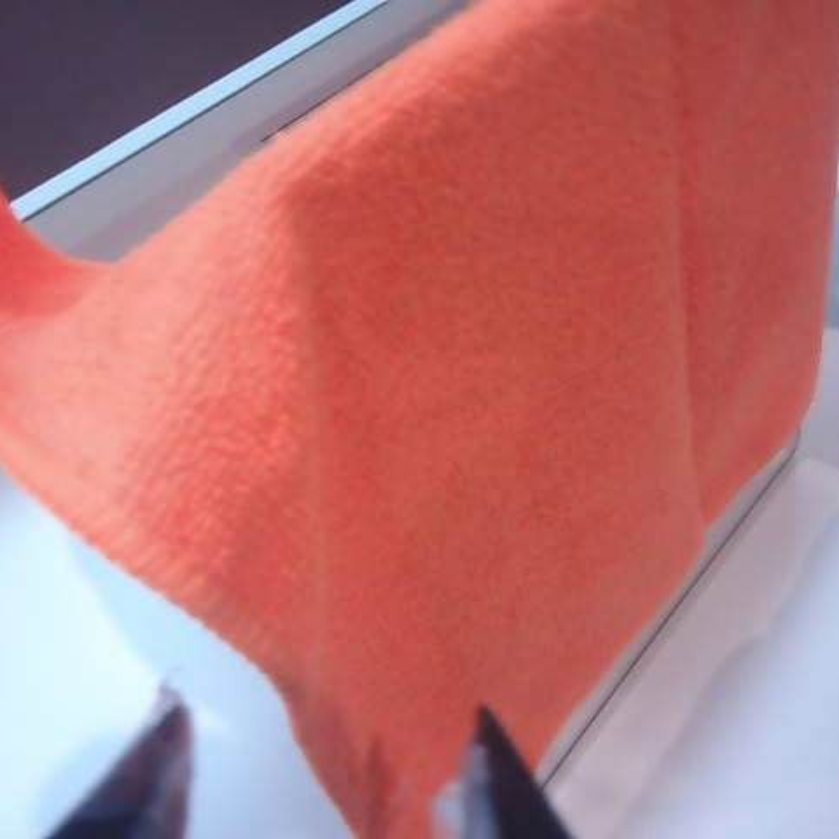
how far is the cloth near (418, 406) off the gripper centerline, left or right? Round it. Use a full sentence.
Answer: Seen from the wrist camera, the cloth near (418, 406) is offset from the fingertips by 0.01 metres right.
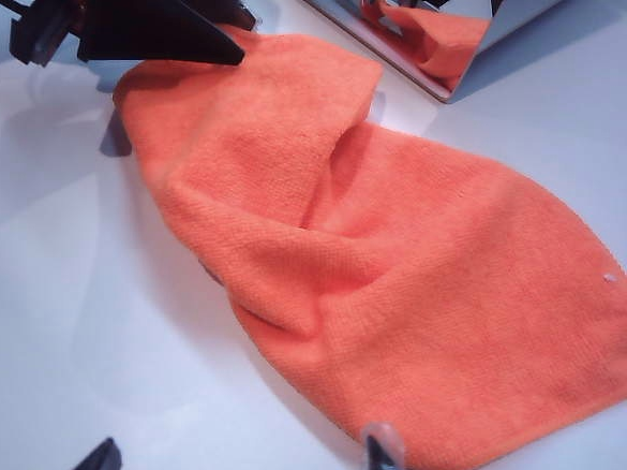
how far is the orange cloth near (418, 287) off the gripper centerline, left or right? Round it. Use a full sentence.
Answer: Seen from the wrist camera, the orange cloth near (418, 287) is offset from the fingertips by 0.06 metres right.
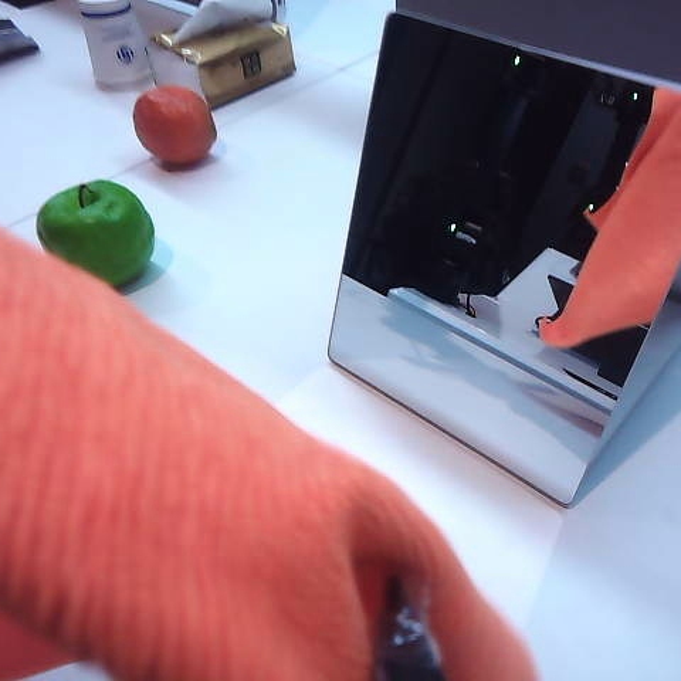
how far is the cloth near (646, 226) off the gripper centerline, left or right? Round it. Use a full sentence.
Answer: Seen from the wrist camera, the cloth near (646, 226) is offset from the fingertips by 0.11 metres right.
